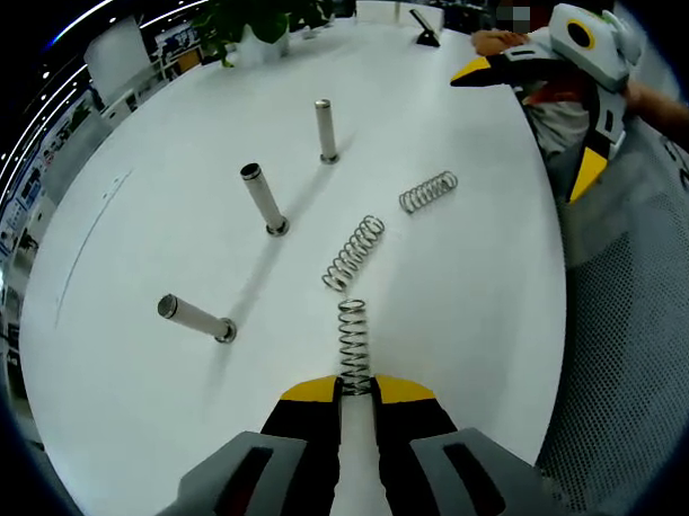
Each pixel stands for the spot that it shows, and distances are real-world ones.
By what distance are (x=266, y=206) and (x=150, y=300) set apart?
0.435ft

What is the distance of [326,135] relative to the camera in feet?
0.576

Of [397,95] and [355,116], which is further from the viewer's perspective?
[397,95]

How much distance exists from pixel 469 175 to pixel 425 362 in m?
0.165

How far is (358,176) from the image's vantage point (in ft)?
0.625

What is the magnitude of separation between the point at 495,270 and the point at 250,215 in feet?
0.620

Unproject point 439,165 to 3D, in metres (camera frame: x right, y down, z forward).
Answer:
(0.085, -0.085, 0.194)

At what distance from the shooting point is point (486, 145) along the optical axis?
21.0cm

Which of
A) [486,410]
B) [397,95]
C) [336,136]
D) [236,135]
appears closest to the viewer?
[486,410]

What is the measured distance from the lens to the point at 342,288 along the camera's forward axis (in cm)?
14.6

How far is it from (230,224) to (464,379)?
0.199 metres

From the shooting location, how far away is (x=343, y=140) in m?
0.216

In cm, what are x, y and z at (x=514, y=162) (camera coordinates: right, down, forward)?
(18.5, -10.7, 19.8)

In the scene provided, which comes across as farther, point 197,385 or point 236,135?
point 236,135

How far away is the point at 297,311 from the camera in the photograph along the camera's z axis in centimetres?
14.1

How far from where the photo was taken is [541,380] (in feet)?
0.342

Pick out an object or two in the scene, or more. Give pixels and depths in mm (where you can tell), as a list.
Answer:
- spring (354, 339): 131 mm
- mesh chair (636, 330)

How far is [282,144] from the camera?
221 mm
